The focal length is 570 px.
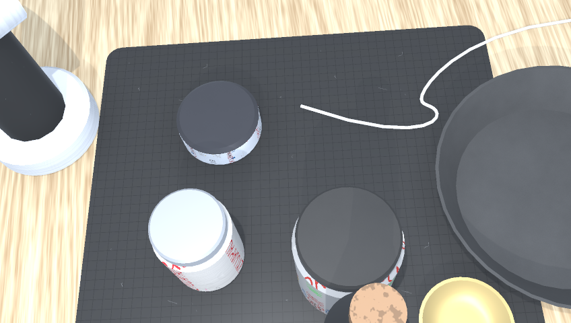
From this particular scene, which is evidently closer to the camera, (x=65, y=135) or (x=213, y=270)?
(x=213, y=270)

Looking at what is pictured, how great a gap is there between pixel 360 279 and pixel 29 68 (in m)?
0.353

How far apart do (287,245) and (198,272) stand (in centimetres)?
11.1

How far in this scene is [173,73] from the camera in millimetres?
648

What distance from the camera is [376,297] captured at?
304 millimetres

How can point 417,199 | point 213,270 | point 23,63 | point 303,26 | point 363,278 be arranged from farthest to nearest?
point 303,26, point 417,199, point 23,63, point 213,270, point 363,278

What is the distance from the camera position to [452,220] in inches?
20.19

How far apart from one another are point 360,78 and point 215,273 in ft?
0.893

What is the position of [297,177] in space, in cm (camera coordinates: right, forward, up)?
(1.2, 58.6, -1.6)

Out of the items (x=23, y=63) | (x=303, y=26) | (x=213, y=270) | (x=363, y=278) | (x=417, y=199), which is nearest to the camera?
(x=363, y=278)

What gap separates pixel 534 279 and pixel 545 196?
0.084m

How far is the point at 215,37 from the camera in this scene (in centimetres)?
66.6

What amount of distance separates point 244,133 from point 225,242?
0.137 meters

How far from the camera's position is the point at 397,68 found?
2.072ft

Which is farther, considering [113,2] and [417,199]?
[113,2]

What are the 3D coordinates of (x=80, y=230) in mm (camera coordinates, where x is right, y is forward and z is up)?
(-206, 578, -69)

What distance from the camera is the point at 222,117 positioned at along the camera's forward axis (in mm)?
581

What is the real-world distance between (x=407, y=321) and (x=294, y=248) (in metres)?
0.110

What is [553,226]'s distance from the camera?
54.4cm

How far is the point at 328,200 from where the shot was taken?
1.475ft

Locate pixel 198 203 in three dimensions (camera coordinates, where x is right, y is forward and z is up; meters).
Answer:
(-0.072, 0.471, -0.035)

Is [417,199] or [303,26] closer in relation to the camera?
[417,199]

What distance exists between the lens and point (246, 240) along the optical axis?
1.845 feet
